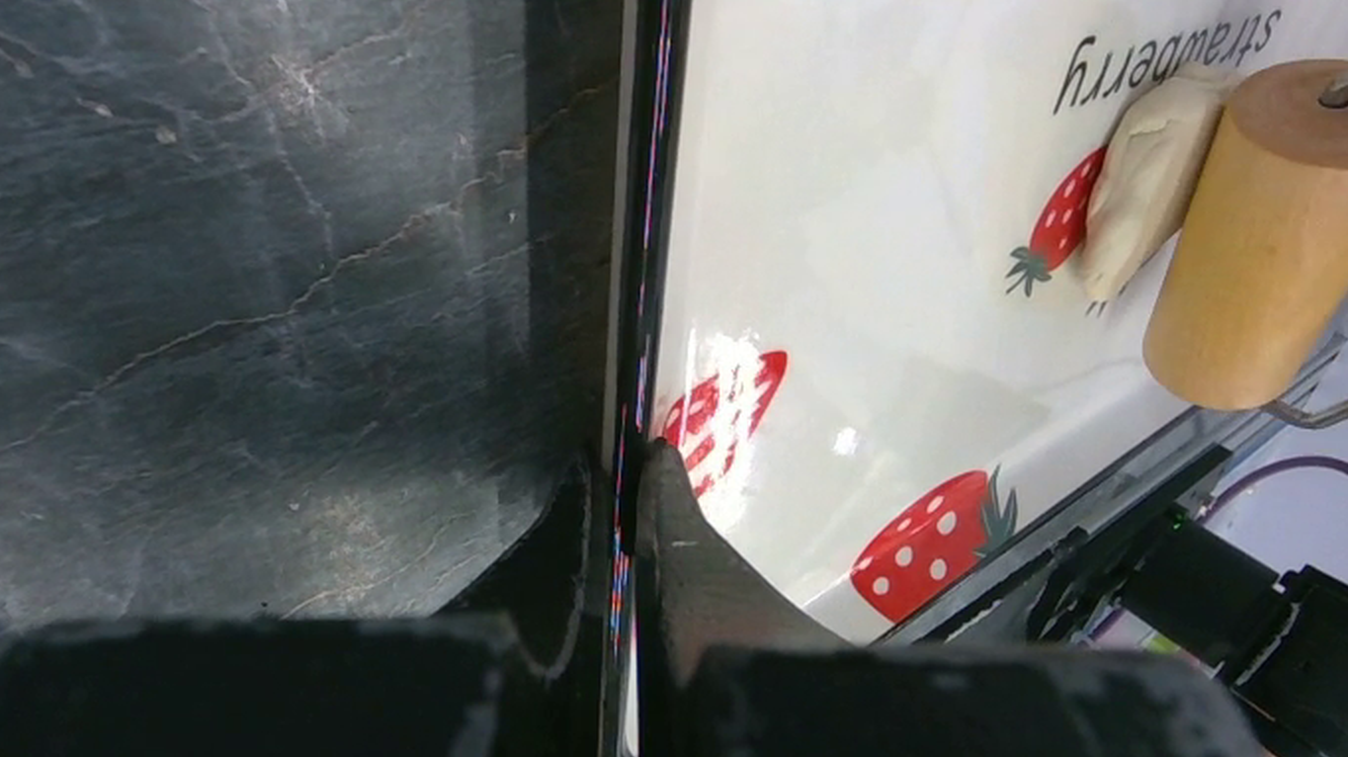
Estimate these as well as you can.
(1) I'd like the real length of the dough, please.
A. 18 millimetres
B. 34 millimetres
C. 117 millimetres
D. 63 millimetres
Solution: D.
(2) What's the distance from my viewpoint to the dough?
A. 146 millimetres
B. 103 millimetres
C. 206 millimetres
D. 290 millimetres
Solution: C.
